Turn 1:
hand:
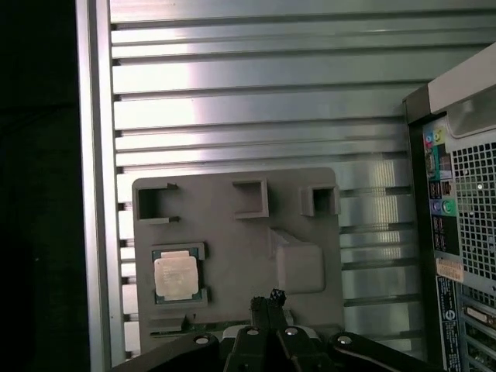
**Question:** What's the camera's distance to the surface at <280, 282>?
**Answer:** That's 192 mm.

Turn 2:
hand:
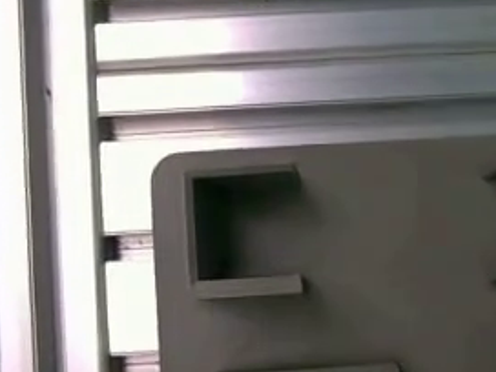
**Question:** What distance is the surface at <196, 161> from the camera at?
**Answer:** About 201 mm.

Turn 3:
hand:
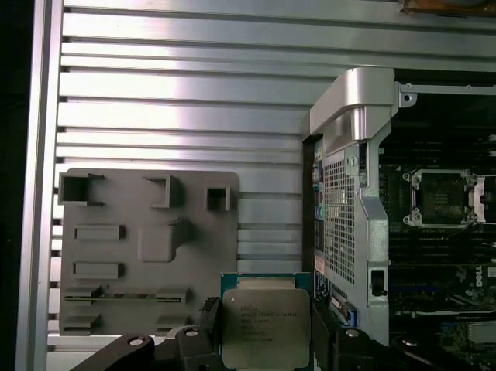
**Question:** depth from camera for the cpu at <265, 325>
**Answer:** Estimated at 148 mm.

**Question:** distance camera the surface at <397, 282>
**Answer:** Roughly 385 mm.

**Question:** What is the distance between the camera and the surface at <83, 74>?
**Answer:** I'd estimate 398 mm.

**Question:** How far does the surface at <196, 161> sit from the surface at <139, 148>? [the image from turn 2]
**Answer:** Somewhere around 53 mm.

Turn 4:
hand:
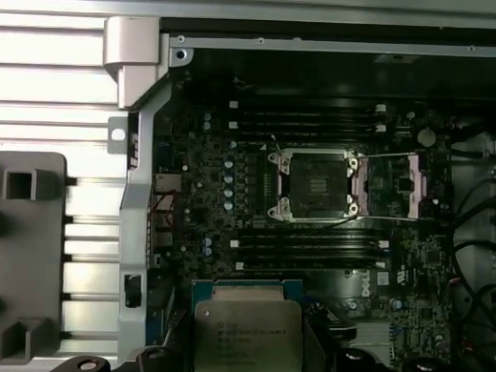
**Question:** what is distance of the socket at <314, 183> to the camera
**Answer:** Depth: 389 mm.

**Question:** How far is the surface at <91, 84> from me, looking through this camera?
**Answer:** Somewhere near 386 mm.

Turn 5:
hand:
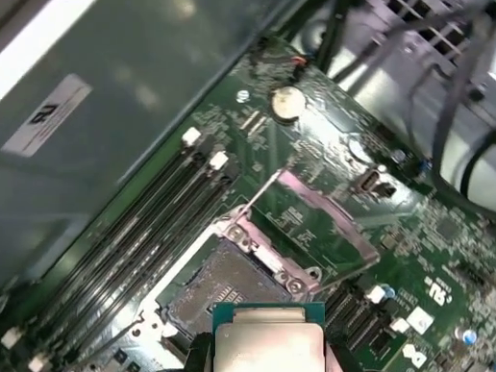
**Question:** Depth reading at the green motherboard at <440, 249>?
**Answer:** It's roughly 229 mm from the lens.

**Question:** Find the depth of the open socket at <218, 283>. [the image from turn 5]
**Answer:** 221 mm from the camera.

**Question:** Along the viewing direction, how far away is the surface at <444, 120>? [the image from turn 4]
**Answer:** Approximately 407 mm.

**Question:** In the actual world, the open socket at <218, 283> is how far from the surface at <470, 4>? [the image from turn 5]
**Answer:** Just about 204 mm.

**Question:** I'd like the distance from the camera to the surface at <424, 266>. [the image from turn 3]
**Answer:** I'd estimate 387 mm.

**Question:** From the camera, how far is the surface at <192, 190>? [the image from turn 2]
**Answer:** The camera is 201 mm from the surface at <192, 190>.

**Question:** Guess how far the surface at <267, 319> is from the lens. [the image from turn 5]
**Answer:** Its depth is about 150 mm.

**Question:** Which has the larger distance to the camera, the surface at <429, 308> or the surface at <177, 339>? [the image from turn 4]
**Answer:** I'd go with the surface at <429, 308>.

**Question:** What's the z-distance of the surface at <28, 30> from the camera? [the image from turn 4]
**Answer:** It's about 380 mm away.

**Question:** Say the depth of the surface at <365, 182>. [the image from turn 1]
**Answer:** It's about 339 mm away.

